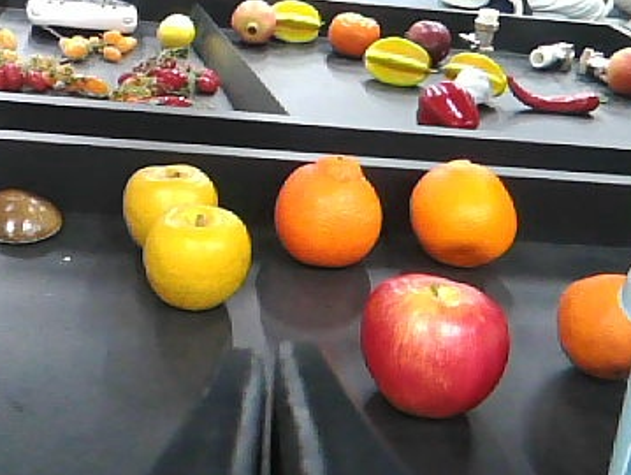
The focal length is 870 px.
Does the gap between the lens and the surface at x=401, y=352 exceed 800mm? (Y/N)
N.

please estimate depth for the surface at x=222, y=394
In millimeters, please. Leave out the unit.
103

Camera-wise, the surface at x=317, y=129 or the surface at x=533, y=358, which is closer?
surface at x=533, y=358

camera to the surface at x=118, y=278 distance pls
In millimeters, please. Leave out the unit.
708

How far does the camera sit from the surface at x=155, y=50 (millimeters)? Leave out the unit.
1381

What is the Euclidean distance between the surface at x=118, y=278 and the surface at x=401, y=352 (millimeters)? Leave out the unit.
263

